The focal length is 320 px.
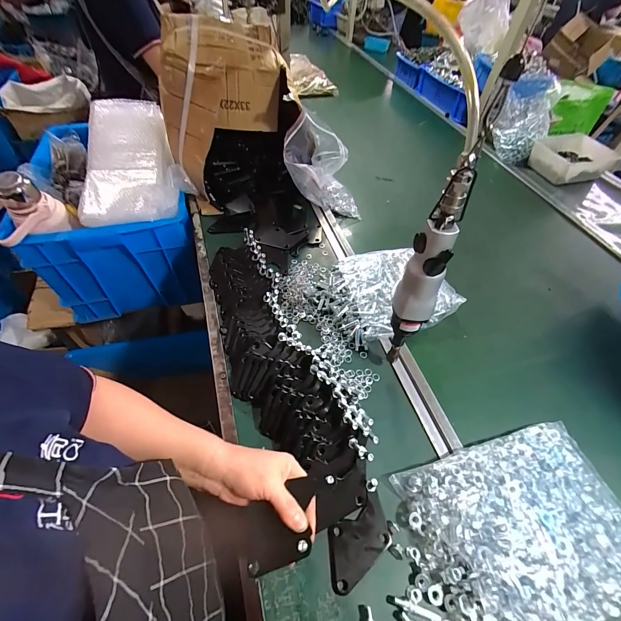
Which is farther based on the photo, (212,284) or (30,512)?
(212,284)

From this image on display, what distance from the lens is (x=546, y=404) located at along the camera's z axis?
0.50m

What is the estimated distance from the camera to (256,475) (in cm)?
32.3

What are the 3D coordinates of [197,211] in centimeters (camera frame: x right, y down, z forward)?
(-27.4, -24.1, 76.3)

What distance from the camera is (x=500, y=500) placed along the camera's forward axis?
372 mm

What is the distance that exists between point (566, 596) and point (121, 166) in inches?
39.30

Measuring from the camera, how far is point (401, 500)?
16.20 inches

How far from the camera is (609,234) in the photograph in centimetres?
82.7

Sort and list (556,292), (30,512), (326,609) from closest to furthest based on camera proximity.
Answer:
(30,512), (326,609), (556,292)

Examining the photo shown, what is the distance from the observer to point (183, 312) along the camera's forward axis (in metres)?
1.39

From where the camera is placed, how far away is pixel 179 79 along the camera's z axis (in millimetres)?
614

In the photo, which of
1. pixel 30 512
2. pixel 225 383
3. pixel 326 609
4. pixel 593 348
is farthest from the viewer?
pixel 593 348

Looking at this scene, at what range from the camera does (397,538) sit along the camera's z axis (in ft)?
1.25

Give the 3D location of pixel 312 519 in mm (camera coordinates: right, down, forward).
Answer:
(2, 218, 329)

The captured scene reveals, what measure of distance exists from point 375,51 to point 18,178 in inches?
87.44

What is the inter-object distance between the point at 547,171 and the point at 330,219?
0.75 meters

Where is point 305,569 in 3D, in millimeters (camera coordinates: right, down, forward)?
(-6, 300, 364)

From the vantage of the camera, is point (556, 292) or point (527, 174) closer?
point (556, 292)

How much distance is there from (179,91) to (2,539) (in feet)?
2.40

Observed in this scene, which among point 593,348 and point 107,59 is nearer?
point 593,348

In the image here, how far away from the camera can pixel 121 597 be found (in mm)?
192

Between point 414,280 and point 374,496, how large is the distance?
279mm

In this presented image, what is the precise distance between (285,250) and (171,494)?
19.86 inches
